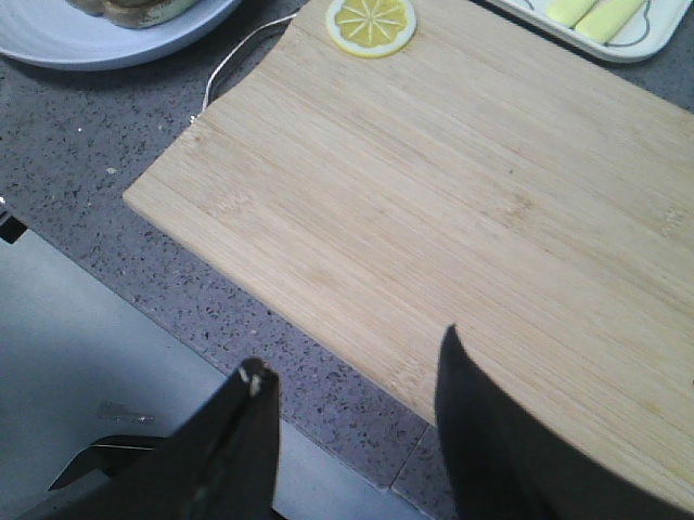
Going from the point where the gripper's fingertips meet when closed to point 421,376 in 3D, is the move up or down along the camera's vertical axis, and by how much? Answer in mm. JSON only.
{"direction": "down", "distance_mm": 32}

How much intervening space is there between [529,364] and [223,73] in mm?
256

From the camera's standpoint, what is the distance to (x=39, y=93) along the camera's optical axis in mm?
348

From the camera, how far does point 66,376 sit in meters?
1.159

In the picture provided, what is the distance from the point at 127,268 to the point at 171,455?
248 millimetres

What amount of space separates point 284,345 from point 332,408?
0.042 m

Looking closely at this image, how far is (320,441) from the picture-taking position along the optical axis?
26.9cm

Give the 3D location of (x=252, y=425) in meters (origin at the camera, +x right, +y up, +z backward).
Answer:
(-0.016, -0.030, -0.092)

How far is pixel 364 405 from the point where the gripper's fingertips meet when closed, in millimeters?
167

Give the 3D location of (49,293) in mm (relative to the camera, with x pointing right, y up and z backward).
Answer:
(-668, -103, -1222)

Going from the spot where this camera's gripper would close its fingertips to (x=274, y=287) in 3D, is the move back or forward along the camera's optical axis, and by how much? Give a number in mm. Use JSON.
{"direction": "forward", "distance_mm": 166}

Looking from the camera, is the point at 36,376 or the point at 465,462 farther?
the point at 36,376

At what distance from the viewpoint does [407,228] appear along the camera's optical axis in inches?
11.61

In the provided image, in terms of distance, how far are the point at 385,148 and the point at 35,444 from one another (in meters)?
1.132

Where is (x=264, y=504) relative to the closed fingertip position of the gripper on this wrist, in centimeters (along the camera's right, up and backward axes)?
(-1.8, -1.6, 1.5)

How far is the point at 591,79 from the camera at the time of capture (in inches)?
13.08

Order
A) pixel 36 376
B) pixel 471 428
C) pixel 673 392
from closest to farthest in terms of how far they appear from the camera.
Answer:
pixel 471 428
pixel 673 392
pixel 36 376

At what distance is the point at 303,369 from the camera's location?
28.3 cm

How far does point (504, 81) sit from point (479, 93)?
0.73 inches

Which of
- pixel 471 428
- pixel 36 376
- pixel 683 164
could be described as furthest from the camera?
pixel 36 376

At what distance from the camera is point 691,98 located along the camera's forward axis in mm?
349

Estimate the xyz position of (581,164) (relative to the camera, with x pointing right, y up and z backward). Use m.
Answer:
(0.137, 0.048, -0.310)

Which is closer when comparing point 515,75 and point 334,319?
point 334,319

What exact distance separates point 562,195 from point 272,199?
163 mm

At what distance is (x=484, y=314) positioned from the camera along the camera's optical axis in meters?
0.277

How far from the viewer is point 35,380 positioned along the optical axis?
3.792 ft

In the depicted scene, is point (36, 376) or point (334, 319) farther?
point (36, 376)
